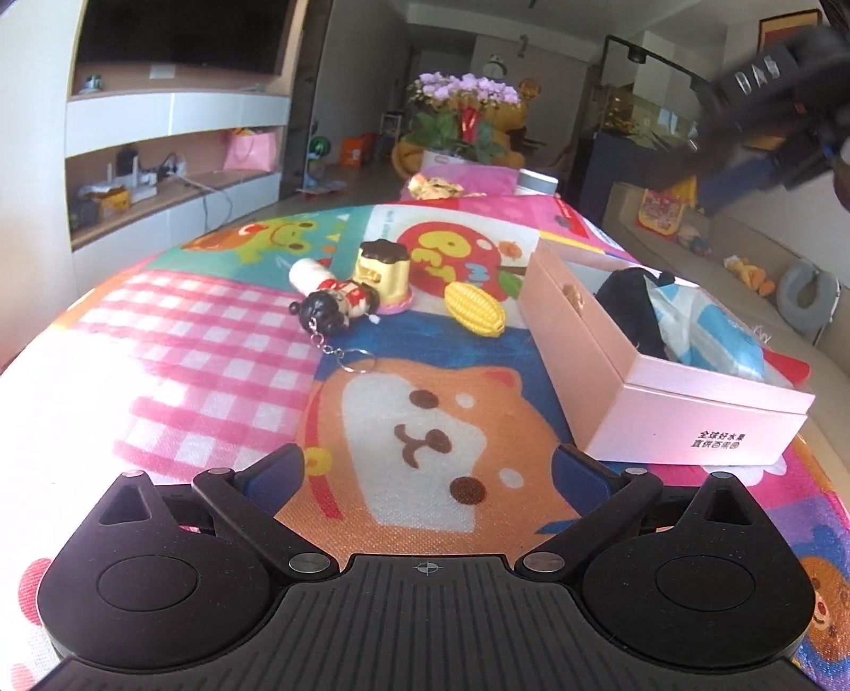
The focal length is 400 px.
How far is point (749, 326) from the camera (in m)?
0.896
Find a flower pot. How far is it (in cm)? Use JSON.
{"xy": [456, 123], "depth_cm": 127.5}
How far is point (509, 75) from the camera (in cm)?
454.3
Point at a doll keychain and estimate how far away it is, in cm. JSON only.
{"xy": [334, 308], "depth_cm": 24.3}
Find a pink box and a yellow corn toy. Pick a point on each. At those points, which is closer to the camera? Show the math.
Pink box: pixel (685, 399), depth ~ 17.7 cm
Yellow corn toy: pixel (475, 310), depth ~ 28.2 cm
Compare the depths: 17.7 < 28.2
Answer: pink box
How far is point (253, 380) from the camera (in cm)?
20.5
